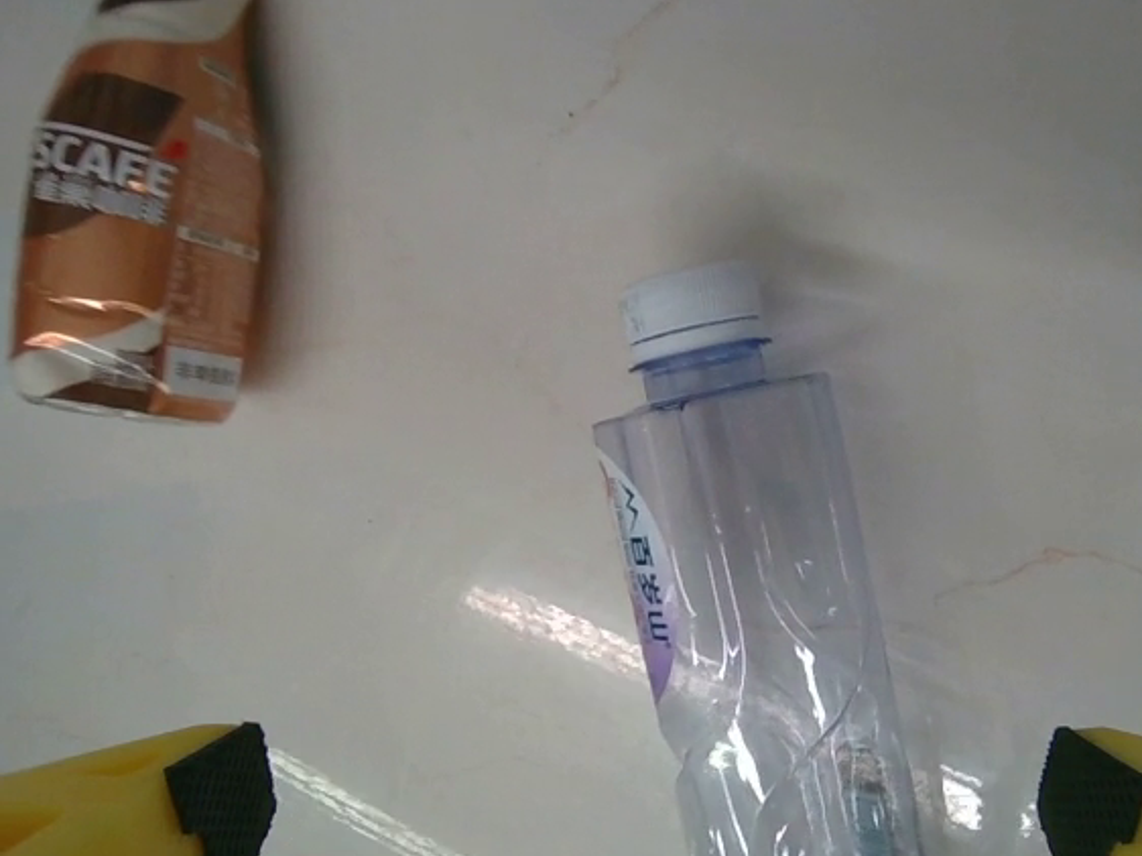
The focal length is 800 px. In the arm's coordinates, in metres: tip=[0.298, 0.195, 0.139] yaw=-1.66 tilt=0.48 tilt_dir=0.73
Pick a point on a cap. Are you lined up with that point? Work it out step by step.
Cap: at (683, 312)
Where the gripper would land: (825, 544)
Gap right in the image ≈ -0.025 m
Gap up in the image ≈ 0.057 m
Image right, in the arm's axes = (cos(yaw), sin(yaw)) = (cos(-1.66), sin(-1.66)) = (-0.089, -0.996)
Image up, in the arm's axes = (-sin(yaw), cos(yaw)) = (0.996, -0.089)
Move = gap right * image right + gap up * image up = -0.025 * (-0.089, -0.996) + 0.057 * (0.996, -0.089) = (0.059, 0.020) m
Goal = tip + move = (0.298, 0.195) + (0.059, 0.020) = (0.357, 0.215) m
Length of the move = sqrt(0.059^2 + 0.020^2) = 0.062 m
Lined up (within 0.02 m)? 0.062 >= 0.02, so no
